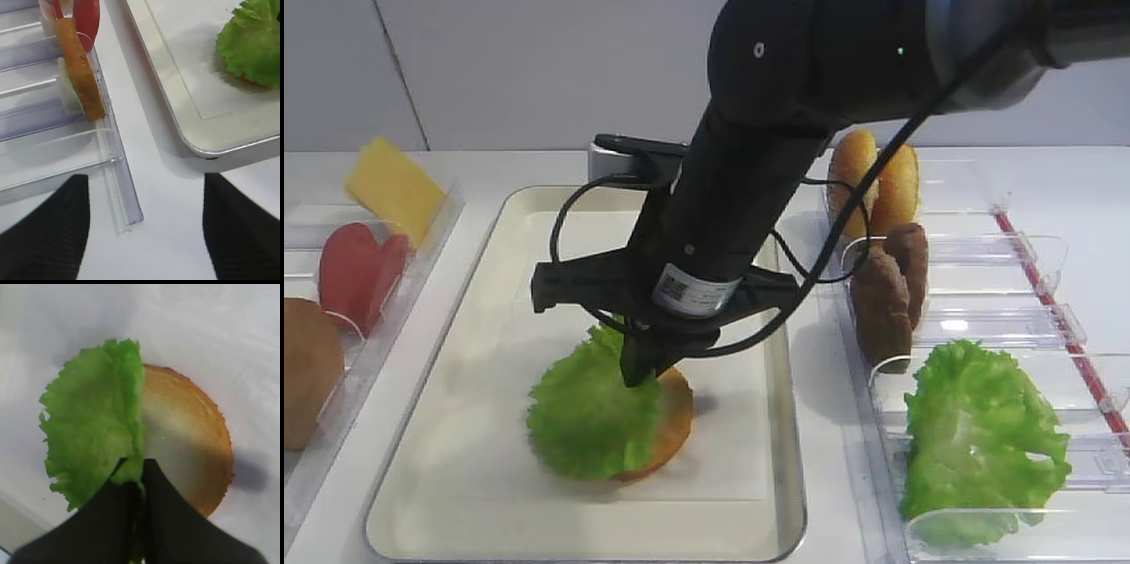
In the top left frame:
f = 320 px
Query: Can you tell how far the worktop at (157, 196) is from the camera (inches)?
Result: Roughly 10.7 inches.
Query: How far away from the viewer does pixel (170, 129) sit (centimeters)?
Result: Pixel (170, 129) sits about 30.8 centimeters away.
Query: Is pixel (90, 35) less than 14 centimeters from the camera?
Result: no
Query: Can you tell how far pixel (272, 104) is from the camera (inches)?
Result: 12.0 inches.
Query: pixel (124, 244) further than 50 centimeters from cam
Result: no
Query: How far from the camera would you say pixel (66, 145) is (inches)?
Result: It's 11.6 inches away.
